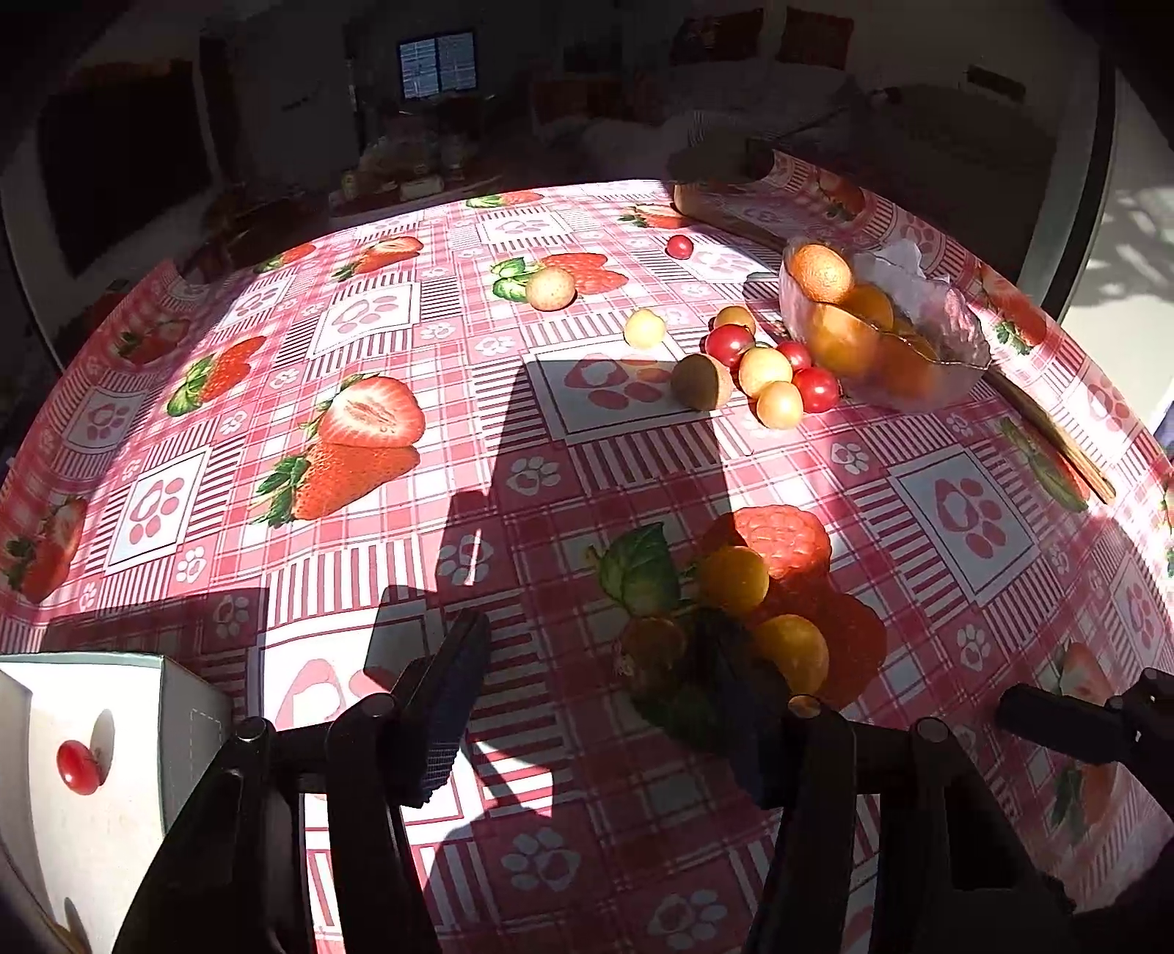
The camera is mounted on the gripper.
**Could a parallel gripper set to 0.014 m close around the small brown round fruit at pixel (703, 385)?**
No

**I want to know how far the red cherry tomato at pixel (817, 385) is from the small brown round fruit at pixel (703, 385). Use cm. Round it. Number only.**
5

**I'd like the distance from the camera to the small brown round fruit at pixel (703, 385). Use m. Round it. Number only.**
0.17

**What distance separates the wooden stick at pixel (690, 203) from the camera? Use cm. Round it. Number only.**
35

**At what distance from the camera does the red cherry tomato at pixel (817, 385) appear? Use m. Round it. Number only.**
0.17

